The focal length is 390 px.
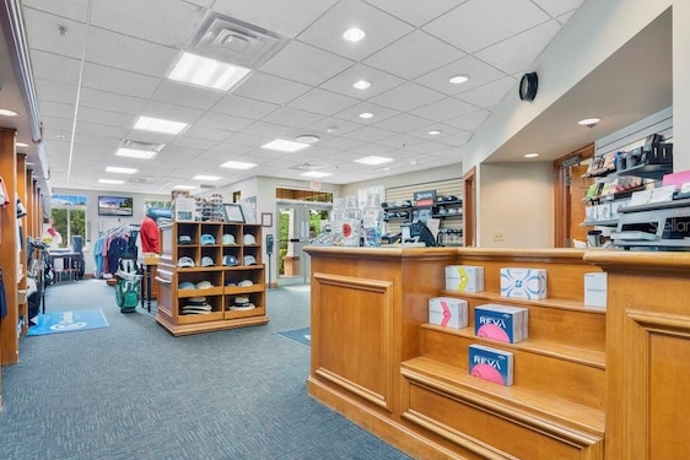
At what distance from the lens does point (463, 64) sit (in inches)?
150

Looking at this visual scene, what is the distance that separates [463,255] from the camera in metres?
2.67

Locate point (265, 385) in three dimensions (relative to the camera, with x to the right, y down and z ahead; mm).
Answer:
(-691, 1349, 3392)

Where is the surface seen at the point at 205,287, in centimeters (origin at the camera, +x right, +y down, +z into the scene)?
(-196, 81, 543)

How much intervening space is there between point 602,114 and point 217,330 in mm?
5132

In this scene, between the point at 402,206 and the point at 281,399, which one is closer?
the point at 281,399

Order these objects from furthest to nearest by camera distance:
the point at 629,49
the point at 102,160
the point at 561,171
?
the point at 102,160, the point at 561,171, the point at 629,49

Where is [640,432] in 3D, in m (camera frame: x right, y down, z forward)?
(1.03, 0.71, 1.42)

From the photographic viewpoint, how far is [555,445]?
69.6 inches

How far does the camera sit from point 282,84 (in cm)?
419

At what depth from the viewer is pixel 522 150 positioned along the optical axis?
208 inches

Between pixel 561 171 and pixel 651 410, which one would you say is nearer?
pixel 651 410

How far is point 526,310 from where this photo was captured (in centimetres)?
224

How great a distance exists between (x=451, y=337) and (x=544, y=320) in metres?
0.53

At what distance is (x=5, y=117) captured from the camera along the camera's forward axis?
3.61 meters

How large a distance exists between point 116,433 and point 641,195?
3.21m

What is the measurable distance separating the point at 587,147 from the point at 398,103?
8.07 feet

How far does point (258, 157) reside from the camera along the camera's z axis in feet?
26.2

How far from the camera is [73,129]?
575 centimetres

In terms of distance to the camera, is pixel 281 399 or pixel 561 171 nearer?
pixel 281 399

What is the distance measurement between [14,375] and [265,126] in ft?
13.6

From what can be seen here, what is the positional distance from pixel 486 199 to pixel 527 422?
4682 millimetres

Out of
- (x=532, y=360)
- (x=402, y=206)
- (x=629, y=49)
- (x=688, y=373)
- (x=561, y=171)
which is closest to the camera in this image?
(x=688, y=373)
